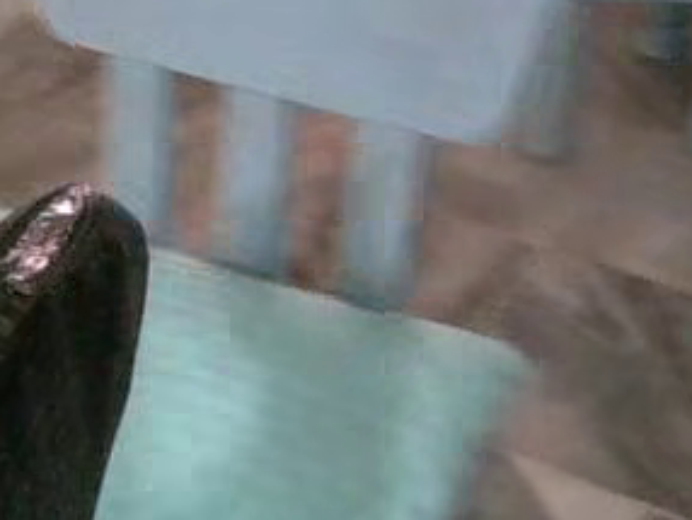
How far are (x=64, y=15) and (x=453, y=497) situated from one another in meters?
0.400

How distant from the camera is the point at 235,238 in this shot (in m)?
0.704

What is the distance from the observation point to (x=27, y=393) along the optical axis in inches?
2.93

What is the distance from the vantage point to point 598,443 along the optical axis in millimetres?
1025

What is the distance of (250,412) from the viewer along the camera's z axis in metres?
0.557

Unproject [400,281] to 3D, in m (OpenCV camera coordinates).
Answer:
(0.038, 0.014, 0.677)

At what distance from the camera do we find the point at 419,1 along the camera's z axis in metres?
0.574

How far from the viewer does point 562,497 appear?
3.215ft

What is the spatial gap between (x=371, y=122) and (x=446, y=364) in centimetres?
15.8

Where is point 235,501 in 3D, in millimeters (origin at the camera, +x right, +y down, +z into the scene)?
(-55, 122, 523)

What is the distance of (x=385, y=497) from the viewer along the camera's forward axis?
533mm

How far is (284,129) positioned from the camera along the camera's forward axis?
2.153 ft

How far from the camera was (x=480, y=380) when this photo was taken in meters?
0.604

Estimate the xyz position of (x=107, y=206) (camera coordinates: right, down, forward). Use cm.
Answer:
(-2.3, -0.5, 9.7)
